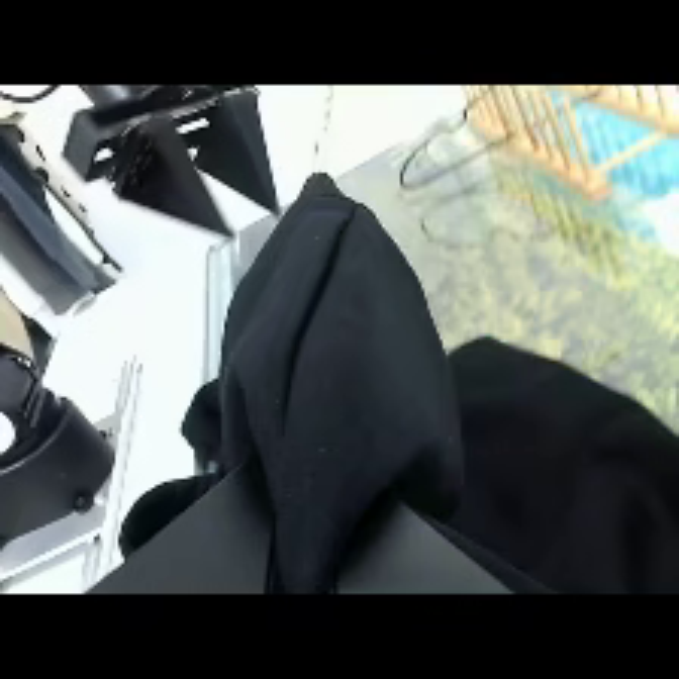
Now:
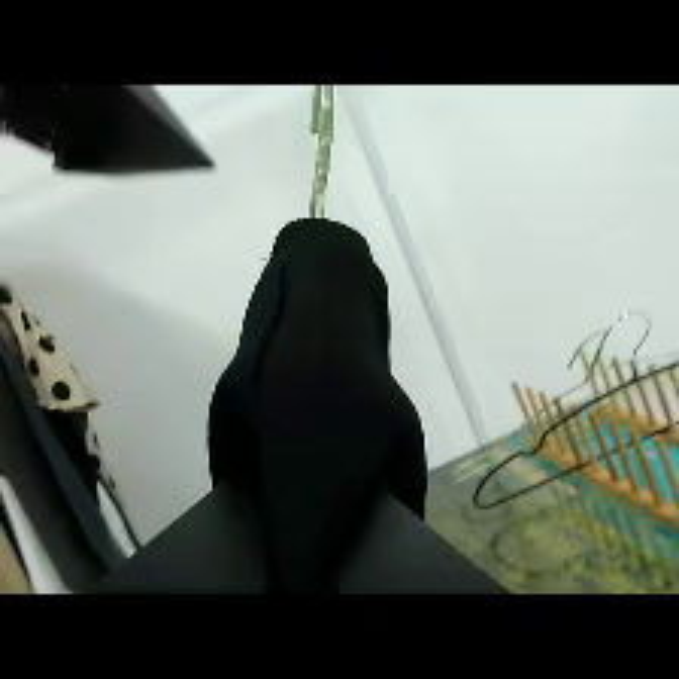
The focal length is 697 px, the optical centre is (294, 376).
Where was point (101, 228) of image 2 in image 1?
out of view
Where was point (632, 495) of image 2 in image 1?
[544, 167]
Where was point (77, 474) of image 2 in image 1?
[18, 188]
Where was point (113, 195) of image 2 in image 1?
out of view
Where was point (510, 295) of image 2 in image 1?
out of view
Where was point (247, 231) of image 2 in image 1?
out of view
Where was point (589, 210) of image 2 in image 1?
out of view
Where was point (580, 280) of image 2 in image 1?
out of view
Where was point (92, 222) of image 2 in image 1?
out of view
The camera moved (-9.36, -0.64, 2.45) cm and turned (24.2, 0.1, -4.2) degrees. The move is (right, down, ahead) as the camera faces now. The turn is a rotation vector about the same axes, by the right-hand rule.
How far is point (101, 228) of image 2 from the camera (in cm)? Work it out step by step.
In image 1: out of view, so can't triangulate
Depth ≈ 131.8 cm
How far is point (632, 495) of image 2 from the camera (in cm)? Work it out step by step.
In image 1: (544, 167)
Lens distortion: small
Corrected for the turn = (544, 167) rotated by (-24.2, -0.1, 4.2) degrees = (539, 486)
Shift in x = 539 - 632 = -93 px
Pixels from centre = 539 - 294 = 245 px
Depth = (focal length × move right - pixels from centre × move ahead) / shift = (697 × (-9.36) - 245 × 2.45) / (-93) = (-6523.92 - 600.25) / (-93) = -7124.17 / (-93) = 76.6 cm
